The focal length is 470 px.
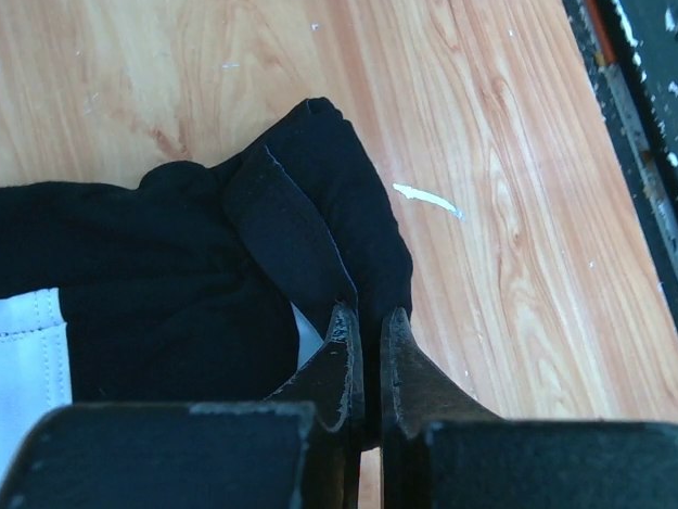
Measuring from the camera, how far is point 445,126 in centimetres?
20.4

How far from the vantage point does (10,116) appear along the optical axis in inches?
6.41

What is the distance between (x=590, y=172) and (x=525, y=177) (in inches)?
1.55

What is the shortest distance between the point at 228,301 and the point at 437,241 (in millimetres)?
89

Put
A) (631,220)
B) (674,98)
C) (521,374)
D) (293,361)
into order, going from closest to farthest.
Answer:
(293,361), (521,374), (631,220), (674,98)

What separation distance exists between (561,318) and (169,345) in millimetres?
160

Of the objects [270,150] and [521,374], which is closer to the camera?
[270,150]

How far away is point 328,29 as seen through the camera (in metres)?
0.20

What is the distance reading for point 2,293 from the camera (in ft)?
0.46

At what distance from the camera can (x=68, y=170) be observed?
16.4 cm

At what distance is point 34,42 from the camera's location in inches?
6.66

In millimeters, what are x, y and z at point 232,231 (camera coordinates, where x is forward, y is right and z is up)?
(159, -35, 7)

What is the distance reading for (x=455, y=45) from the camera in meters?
0.21

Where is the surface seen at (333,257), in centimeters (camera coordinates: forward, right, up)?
(14.4, -0.1, -0.1)

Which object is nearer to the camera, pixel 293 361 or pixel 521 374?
pixel 293 361

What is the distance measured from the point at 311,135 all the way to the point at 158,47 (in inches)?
2.91

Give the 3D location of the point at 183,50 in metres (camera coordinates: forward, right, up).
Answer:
(0.182, -0.058, 0.076)

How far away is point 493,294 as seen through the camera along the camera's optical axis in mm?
195

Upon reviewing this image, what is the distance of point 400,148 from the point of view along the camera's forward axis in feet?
0.65

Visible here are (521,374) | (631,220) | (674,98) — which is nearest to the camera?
(521,374)

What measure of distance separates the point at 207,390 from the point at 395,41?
0.16 m

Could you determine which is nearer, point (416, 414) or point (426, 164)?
point (416, 414)

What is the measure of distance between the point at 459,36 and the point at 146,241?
0.538ft
